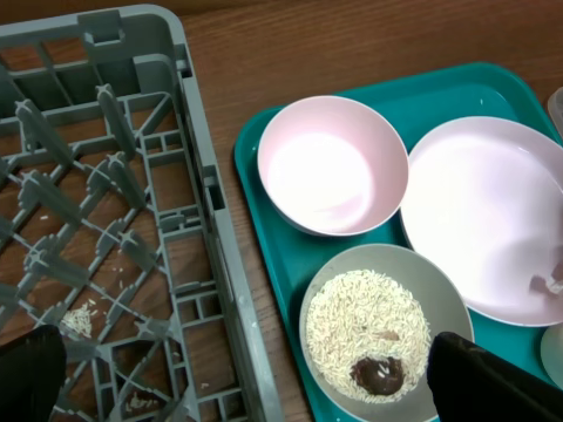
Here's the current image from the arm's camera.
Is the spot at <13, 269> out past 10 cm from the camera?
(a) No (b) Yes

b

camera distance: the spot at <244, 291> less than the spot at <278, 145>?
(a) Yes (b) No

a

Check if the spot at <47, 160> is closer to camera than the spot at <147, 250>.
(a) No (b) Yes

a

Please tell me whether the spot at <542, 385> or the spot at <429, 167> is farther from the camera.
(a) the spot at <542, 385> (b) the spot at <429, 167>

b

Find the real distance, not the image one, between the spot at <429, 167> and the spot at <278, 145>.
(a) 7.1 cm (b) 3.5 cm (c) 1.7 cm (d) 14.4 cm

d

